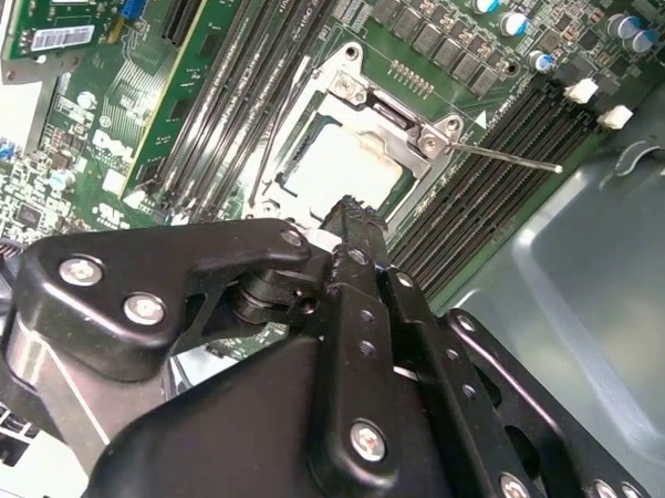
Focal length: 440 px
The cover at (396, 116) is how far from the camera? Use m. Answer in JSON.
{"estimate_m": 0.196}
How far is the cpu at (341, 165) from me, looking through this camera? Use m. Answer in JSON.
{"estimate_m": 0.205}
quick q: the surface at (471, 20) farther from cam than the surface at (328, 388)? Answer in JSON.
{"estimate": true}
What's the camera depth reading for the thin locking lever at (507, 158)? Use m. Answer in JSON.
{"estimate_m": 0.203}
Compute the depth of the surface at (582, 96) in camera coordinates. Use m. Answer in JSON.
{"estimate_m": 0.177}
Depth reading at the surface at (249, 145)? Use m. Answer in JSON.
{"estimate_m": 0.208}
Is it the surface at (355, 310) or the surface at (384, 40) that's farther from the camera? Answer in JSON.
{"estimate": "surface at (384, 40)"}
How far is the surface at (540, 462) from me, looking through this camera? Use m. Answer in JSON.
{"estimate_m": 0.093}
